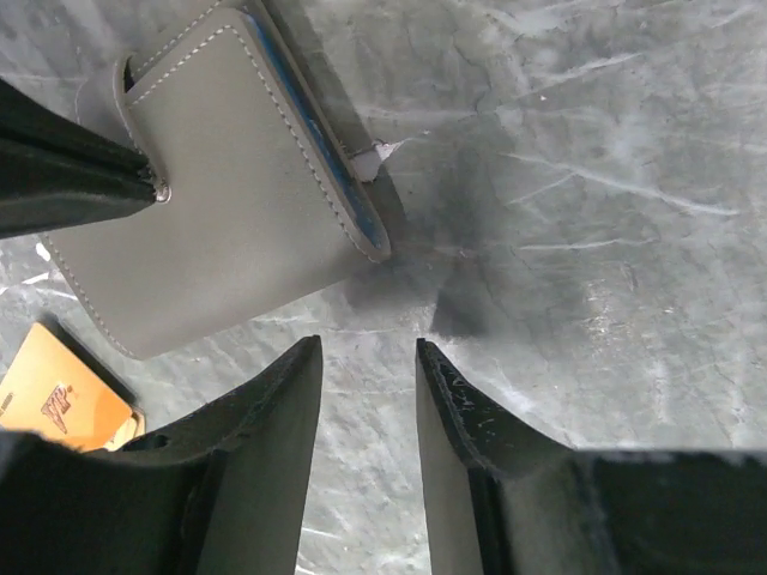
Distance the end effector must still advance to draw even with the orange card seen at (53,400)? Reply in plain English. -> Depth-wise, along the approach, the orange card seen at (53,400) lies in front of the fingers by 1.0 inches.
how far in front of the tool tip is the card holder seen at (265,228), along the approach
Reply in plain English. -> The card holder seen at (265,228) lies ahead of the gripper tips, along the gripper axis, by 0.9 inches.
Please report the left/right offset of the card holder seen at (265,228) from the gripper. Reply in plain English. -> The left/right gap between the gripper fingers and the card holder seen at (265,228) measures 1.1 inches to the left.
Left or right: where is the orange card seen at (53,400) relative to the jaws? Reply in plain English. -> Relative to the end effector, the orange card seen at (53,400) falls on the left.
